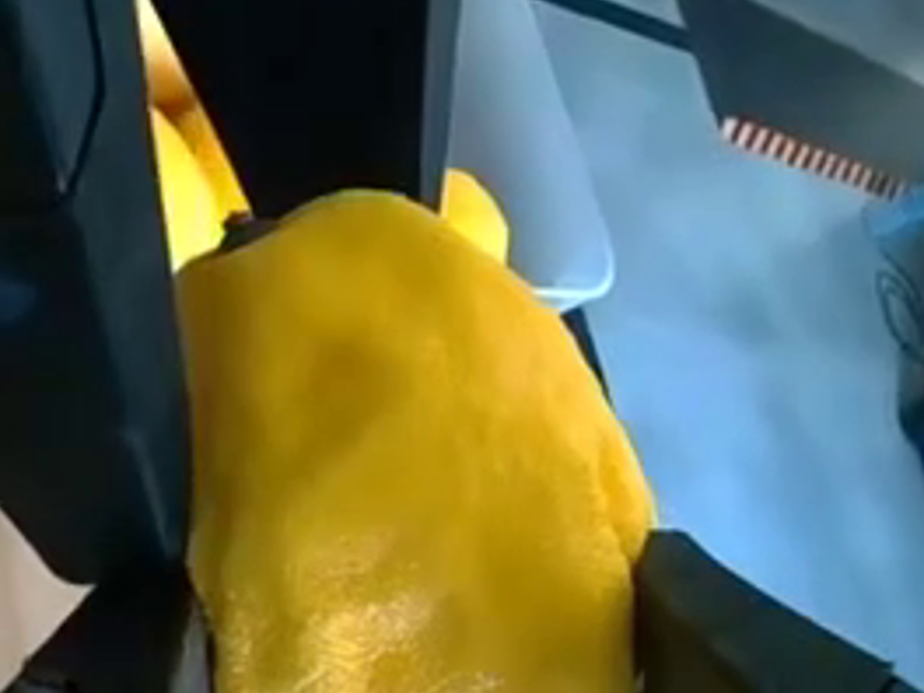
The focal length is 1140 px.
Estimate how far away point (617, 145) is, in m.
2.306
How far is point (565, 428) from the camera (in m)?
0.100
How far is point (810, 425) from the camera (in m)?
2.370
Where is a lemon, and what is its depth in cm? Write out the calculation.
Location: (421, 495)
Edge pixels: (190, 560), (641, 541)
Span in the image = √((641 - 190)² + (560 - 541)²) = 451 px
True span ≈ 4.0 cm
Depth = focal length × true span / span in the image = 1140 × 4.0 / 451 = 10.1 cm
